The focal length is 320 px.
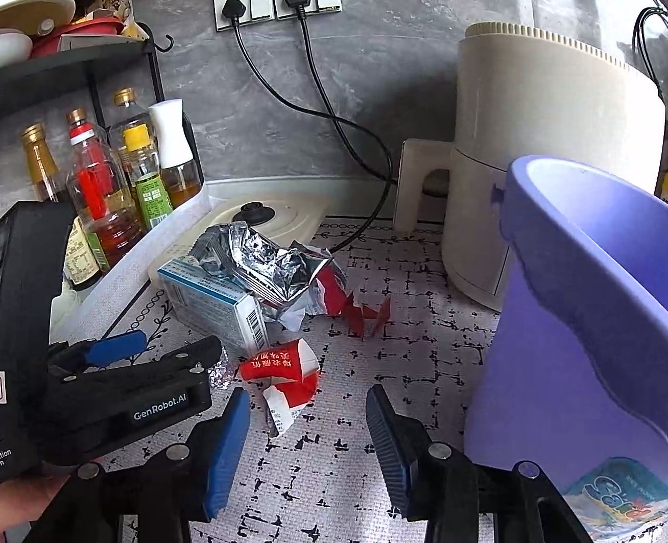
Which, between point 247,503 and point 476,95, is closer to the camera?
point 247,503

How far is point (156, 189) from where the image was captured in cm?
37.9

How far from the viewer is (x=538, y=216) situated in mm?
73

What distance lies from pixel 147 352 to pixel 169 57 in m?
0.446

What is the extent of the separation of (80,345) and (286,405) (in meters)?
0.150

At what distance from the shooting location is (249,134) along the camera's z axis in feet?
1.427

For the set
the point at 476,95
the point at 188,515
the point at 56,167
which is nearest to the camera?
the point at 188,515

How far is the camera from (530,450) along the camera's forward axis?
91 mm

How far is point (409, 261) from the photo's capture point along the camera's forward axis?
1.152 feet

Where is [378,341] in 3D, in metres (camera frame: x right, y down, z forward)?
(0.037, 0.057, 0.253)

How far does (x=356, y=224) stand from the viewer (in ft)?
1.411

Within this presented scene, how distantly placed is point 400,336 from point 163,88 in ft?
1.668

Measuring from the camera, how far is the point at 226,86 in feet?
1.283

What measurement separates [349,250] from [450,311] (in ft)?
0.475

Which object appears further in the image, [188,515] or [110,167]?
[110,167]

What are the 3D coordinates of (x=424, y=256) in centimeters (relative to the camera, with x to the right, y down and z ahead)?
(10.6, -2.0, 35.9)

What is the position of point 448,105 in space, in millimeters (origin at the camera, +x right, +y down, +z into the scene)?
(157, -227, 361)

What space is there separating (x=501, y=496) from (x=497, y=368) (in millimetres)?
80

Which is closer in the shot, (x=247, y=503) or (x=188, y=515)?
(x=188, y=515)

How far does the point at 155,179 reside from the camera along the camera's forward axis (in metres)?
0.374

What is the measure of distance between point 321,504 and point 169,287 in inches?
8.31

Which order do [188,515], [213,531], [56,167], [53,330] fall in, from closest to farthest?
[188,515] < [213,531] < [53,330] < [56,167]

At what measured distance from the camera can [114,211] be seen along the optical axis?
322mm
